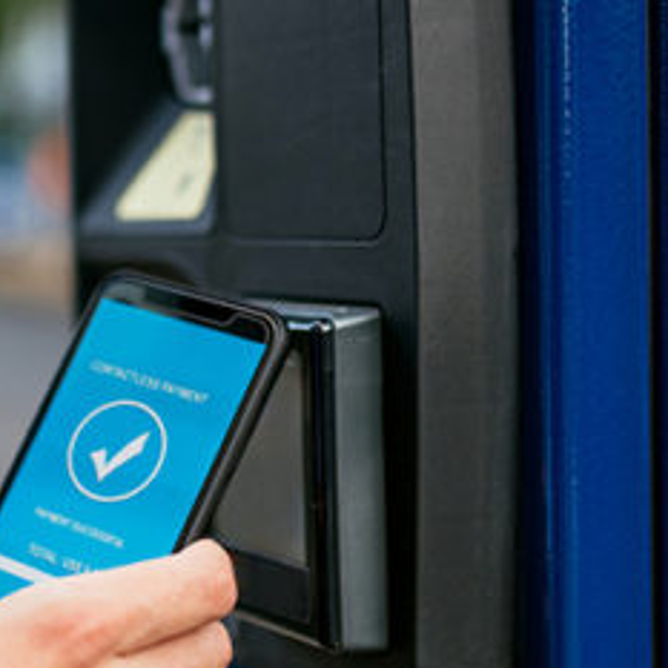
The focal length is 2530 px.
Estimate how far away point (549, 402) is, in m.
0.926
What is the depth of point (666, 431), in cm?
92.3
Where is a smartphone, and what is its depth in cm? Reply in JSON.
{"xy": [127, 437], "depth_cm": 94.1}
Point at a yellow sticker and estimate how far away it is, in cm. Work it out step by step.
Pixel: (173, 176)
Opposite edges: (141, 222), (210, 113)
Apparent span = sqrt((210 - 141)**2 + (222 - 113)**2) = 129 px
Real span ~ 5.9 cm
Distance from the camera = focal length * real span / apparent span = 2530 * 5.9 / 129 = 115.7 cm
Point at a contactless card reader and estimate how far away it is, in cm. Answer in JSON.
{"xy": [316, 488], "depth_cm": 95.2}
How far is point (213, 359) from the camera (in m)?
0.930
